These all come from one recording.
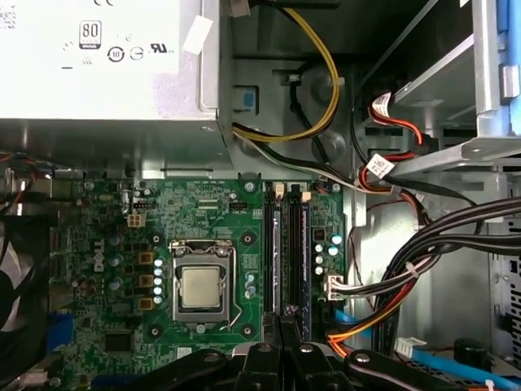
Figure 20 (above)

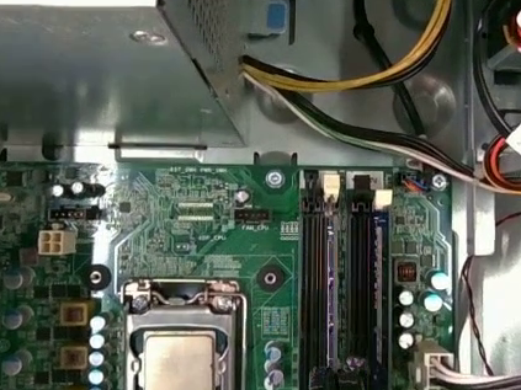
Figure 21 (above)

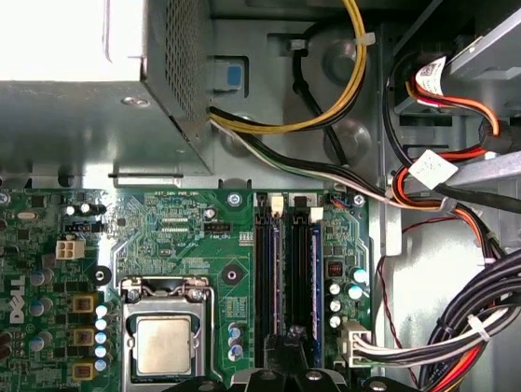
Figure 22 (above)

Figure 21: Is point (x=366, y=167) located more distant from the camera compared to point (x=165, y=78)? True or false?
True

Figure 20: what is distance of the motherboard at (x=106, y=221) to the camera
Approximately 26.4 cm

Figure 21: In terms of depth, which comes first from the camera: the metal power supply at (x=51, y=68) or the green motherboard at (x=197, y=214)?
The metal power supply

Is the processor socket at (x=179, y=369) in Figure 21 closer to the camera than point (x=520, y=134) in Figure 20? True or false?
False

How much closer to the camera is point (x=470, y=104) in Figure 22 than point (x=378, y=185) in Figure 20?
10.4 cm

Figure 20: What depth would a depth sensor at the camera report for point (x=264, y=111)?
Approximately 28.4 cm

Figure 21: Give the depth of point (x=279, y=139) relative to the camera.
Approximately 22.6 cm

